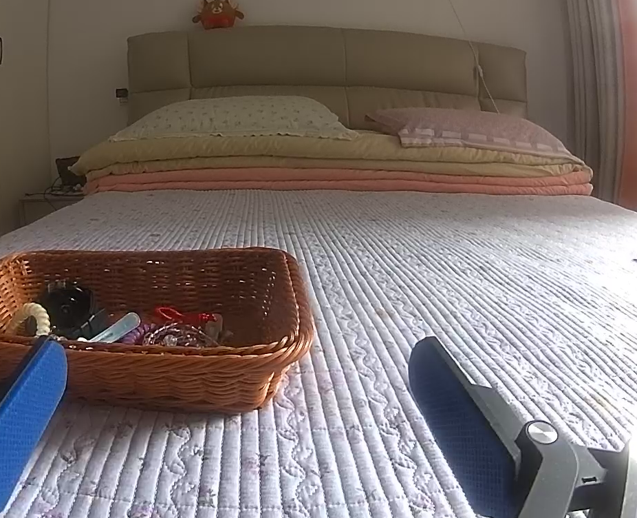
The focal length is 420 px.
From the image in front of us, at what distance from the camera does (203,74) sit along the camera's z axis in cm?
161.8

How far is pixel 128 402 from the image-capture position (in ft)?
0.819

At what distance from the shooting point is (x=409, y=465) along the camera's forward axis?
0.224 m

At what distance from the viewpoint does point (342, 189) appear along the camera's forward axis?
47.75 inches

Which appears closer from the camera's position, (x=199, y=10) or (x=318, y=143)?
(x=318, y=143)

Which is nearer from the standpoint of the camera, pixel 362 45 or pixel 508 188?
pixel 508 188

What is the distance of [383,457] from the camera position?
23.2 centimetres

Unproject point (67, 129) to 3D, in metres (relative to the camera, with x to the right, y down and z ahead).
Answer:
(-1.230, -0.637, 1.765)

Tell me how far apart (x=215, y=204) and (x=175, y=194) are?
0.209m

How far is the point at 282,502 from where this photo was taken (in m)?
0.195

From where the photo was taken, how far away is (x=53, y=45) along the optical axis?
162.0 centimetres

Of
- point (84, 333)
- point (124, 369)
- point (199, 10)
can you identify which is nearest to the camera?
point (124, 369)

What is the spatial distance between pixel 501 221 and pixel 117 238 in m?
0.781

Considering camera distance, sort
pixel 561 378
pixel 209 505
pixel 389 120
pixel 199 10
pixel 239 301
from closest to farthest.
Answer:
pixel 209 505 → pixel 561 378 → pixel 239 301 → pixel 389 120 → pixel 199 10

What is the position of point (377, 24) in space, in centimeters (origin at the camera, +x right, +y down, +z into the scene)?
(31.7, -108.0, 176.8)

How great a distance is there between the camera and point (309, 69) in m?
1.665

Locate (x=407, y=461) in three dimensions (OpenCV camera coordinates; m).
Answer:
(0.057, 0.119, 0.228)

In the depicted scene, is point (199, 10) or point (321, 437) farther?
point (199, 10)

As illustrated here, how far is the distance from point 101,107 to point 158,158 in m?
0.942

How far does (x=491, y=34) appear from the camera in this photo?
1.821 m

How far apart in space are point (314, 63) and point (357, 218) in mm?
1091

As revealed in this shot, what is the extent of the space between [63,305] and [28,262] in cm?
11.7

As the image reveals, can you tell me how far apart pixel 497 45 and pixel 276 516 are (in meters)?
2.146
